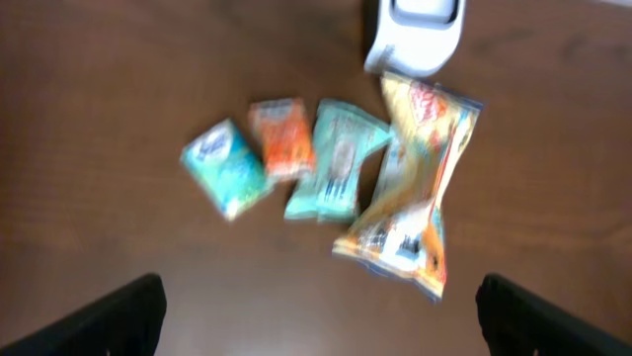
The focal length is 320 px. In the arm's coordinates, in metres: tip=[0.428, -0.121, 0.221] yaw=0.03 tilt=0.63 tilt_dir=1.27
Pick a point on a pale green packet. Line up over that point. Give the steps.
Pale green packet: at (352, 133)
Where the gripper would land: (262, 243)
Offset right in the picture ≈ 0.081 m
Offset up in the picture ≈ 0.107 m
Picture right, in the arm's axes = (cos(yaw), sin(yaw)) = (cos(0.03), sin(0.03)) = (1.000, 0.030)
Picture up, in the arm's axes = (-sin(yaw), cos(yaw)) = (-0.030, 1.000)
Move = offset right · picture right + offset up · picture up = 0.081 · (1.000, 0.030) + 0.107 · (-0.030, 1.000) = (0.078, 0.109) m
Goal = tip + move = (0.428, -0.121) + (0.078, 0.109) = (0.506, -0.012) m
Distance to move = √(0.078² + 0.109²) = 0.134 m
Lined up to begin with (within 0.02 m)? 0.134 ≥ 0.02, so no
